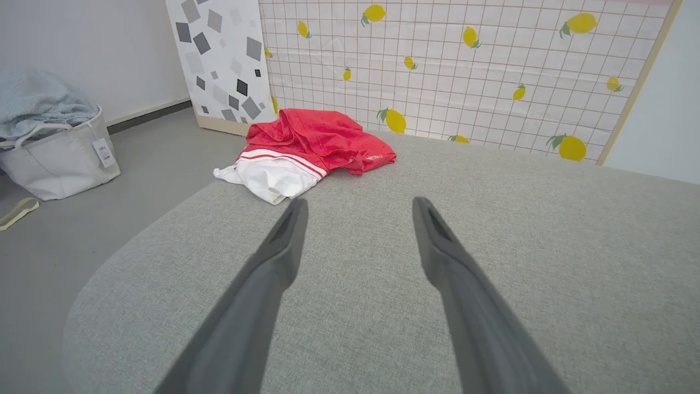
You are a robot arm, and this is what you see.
[request] Which of these two is further from the camera: pixel x=305, y=128, pixel x=152, y=190? Reply in plain English.
[reply] Pixel x=152, y=190 is the more distant one.
[request] What depth would a depth sensor at the camera report for pixel x=489, y=164? Roughly is fine. Reply in plain English.
[reply] Close to 400 mm.
[request] Between pixel x=309, y=173 and pixel x=484, y=42, which is nearer the lens? Reply in plain English.
[reply] Pixel x=309, y=173 is in front.
[request] What's the distance from my viewpoint to pixel x=316, y=160? Roughly is fine. Reply in plain English.
[reply] Looks like 368 mm.
[request] distance from pixel x=489, y=164 to pixel x=484, y=42? Roughly is fine. Reply in plain English.
[reply] They're about 587 mm apart.
[request] Estimate the distance from the camera to pixel x=79, y=356. Roughly is fine. Reply in plain English.
[reply] 214 mm, roughly.
